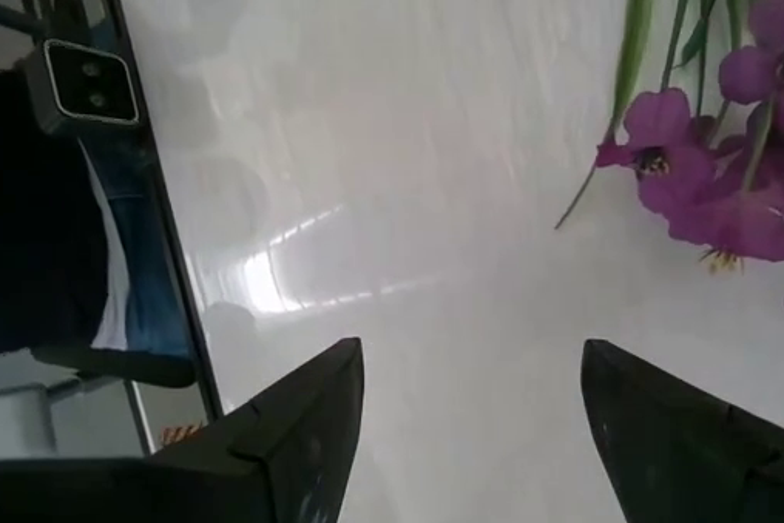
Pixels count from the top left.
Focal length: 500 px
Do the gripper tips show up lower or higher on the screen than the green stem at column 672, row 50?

Lower.

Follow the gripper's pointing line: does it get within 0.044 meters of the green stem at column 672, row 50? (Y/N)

N.

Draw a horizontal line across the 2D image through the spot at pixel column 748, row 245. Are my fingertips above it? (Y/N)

N.

